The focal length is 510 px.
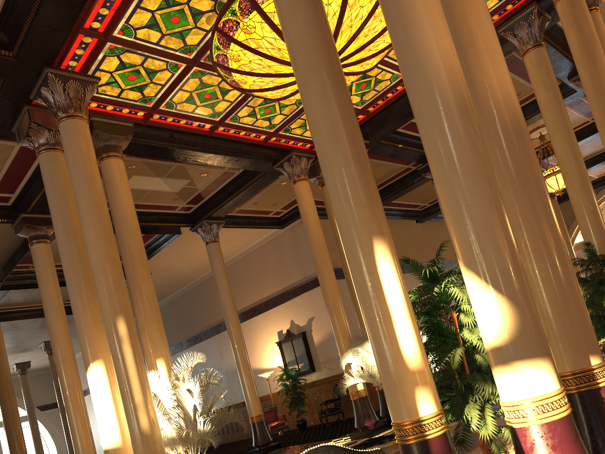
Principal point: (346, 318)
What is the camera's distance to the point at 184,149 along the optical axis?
29.8 ft

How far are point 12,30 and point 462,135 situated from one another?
18.8 feet

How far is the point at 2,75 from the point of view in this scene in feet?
20.2

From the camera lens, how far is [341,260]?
36.3 feet

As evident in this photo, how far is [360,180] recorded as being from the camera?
11.6ft

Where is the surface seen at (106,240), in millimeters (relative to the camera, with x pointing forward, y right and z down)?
(6292, -2915, -958)

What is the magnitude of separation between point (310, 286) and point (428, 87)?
12716 mm

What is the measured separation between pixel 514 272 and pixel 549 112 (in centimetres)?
621

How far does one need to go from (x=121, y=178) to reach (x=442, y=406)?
6.10m

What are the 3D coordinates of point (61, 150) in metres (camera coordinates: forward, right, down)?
(7.08, -3.91, -2.32)

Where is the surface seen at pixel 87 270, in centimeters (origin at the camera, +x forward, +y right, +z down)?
(687, -343, -64)

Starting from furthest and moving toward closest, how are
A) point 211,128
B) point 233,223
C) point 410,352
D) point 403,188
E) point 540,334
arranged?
point 403,188
point 233,223
point 211,128
point 410,352
point 540,334

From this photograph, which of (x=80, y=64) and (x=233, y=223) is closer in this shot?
(x=80, y=64)

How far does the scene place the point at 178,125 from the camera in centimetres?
879

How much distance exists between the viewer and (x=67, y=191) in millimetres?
6964

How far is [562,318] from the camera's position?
3466 millimetres

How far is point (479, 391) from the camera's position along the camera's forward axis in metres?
3.87

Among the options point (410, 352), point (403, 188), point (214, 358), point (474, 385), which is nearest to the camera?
point (410, 352)

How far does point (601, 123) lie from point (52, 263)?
9.66 m

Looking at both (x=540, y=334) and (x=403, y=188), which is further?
(x=403, y=188)

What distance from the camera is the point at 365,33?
707cm

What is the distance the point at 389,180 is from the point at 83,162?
963cm

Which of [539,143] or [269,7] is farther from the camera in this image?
[539,143]
